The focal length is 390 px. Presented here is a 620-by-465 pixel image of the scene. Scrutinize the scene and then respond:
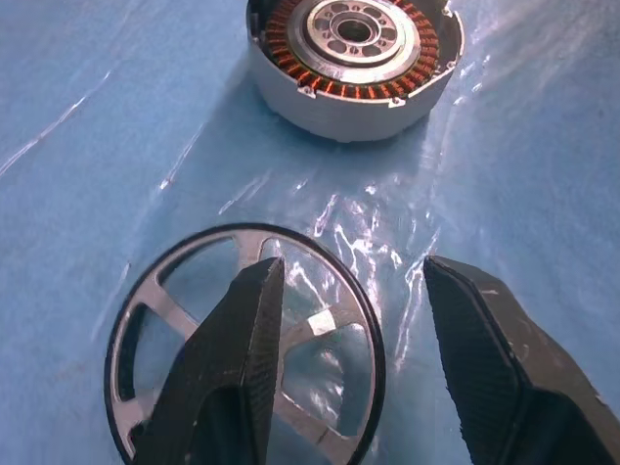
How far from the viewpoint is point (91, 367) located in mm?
130

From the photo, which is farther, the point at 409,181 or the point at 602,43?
the point at 602,43

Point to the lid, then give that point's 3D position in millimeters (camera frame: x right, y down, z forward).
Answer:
(317, 327), at (3, 33, 133)

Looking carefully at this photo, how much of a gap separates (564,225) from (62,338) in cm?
20.8

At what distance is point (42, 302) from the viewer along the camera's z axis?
0.14 m

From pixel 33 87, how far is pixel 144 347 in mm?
143

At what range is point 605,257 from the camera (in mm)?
162

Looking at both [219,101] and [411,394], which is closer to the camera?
[411,394]

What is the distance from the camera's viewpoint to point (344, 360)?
133 millimetres

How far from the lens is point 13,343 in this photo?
0.14 meters

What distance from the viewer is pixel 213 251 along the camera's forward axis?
0.15 metres

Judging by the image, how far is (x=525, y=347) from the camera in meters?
0.06

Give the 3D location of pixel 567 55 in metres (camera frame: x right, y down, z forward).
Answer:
(0.149, -0.103, 0.220)

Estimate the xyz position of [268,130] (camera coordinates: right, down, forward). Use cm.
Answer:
(-1.9, -4.7, 17.9)

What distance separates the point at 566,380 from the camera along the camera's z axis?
0.06m

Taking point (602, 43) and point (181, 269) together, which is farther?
point (602, 43)

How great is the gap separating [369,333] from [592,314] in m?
0.09

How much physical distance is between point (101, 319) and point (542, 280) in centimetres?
17.2
